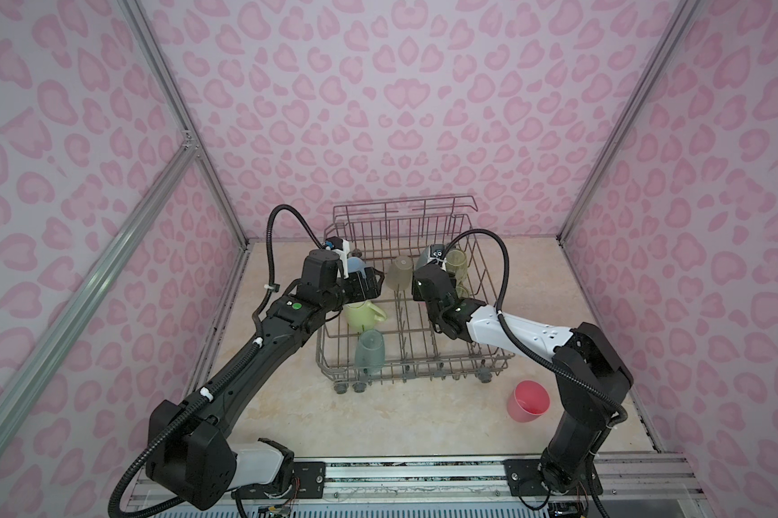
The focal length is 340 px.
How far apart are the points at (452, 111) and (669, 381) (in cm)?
88.3
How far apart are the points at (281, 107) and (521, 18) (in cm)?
62.1
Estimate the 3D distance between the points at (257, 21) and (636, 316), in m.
1.219
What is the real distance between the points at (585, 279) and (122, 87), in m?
1.388
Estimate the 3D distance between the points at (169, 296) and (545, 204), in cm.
118.5
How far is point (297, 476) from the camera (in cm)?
74.7
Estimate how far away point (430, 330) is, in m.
0.942
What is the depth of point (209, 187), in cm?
104.5
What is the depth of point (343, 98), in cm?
89.5
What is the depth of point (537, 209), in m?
1.174
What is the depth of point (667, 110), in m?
0.822
